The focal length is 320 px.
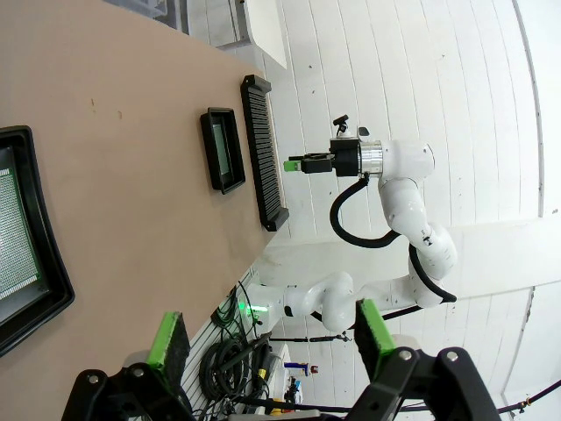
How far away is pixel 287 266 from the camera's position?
7.412ft

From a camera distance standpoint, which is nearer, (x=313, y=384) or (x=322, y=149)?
(x=322, y=149)

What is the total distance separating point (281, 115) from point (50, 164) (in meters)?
1.933

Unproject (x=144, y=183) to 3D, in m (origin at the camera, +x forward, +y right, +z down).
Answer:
(0.461, -0.210, -0.048)

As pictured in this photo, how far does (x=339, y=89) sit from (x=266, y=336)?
62.12 inches

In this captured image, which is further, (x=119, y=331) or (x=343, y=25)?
(x=343, y=25)

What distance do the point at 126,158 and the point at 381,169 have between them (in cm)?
51.4

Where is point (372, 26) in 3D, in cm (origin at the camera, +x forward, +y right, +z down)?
(182.5, 62.4, -127.0)

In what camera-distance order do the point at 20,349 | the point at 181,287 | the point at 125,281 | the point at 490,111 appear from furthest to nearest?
the point at 490,111 → the point at 181,287 → the point at 125,281 → the point at 20,349

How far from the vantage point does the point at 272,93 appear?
208.1 centimetres

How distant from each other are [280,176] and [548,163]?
1.998m

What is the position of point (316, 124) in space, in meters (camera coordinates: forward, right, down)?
(2.054, 0.248, -0.604)

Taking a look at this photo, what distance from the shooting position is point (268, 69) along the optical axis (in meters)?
2.050

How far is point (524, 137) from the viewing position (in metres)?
1.708

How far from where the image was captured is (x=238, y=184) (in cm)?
76.1

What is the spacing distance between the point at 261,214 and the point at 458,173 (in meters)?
1.582

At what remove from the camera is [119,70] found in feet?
1.319

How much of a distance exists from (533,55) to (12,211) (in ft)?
8.802

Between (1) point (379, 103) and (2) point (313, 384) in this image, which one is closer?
(1) point (379, 103)

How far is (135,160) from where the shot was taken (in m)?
0.444

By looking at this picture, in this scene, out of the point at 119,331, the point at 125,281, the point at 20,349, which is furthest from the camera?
the point at 125,281

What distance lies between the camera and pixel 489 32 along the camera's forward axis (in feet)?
5.282

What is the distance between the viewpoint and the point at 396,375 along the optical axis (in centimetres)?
8.5
